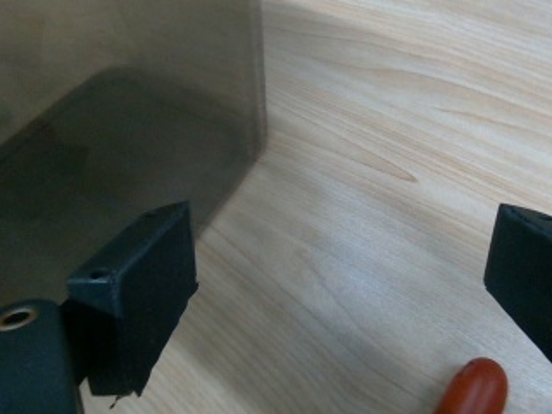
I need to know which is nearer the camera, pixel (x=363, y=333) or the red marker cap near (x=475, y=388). The red marker cap near (x=475, y=388).
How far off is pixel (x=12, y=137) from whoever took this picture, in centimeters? 21.1 cm.
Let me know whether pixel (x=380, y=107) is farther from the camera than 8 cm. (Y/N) Y.
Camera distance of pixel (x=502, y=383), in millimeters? 110 mm.
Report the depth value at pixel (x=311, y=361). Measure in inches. 5.3 in.
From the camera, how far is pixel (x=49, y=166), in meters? 0.196 m.
